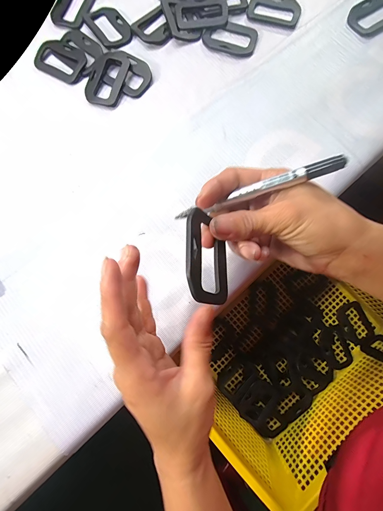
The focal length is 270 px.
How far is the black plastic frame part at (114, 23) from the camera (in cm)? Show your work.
Edges: (90, 11), (121, 47)
True span ≈ 5.6 cm
Apparent span = √((121 − 90)² + (47 − 11)²) = 48 px
Distance = focal length × true span / apparent span = 270 × 5.6 / 48 = 31.5 cm
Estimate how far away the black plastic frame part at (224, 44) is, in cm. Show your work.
Edges: (204, 31), (255, 46)
True span ≈ 6.2 cm
Apparent span = √((255 − 204)² + (46 − 31)²) = 53 px
Distance = focal length × true span / apparent span = 270 × 6.2 / 53 = 31.6 cm
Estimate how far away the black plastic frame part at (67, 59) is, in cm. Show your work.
Edges: (38, 50), (83, 71)
True span ≈ 5.7 cm
Apparent span = √((83 − 38)² + (71 − 50)²) = 50 px
Distance = focal length × true span / apparent span = 270 × 5.7 / 50 = 30.8 cm
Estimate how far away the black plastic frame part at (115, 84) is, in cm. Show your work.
Edges: (116, 51), (98, 105)
True span ≈ 6.3 cm
Apparent span = √((116 − 98)² + (105 − 51)²) = 57 px
Distance = focal length × true span / apparent span = 270 × 6.3 / 57 = 29.8 cm
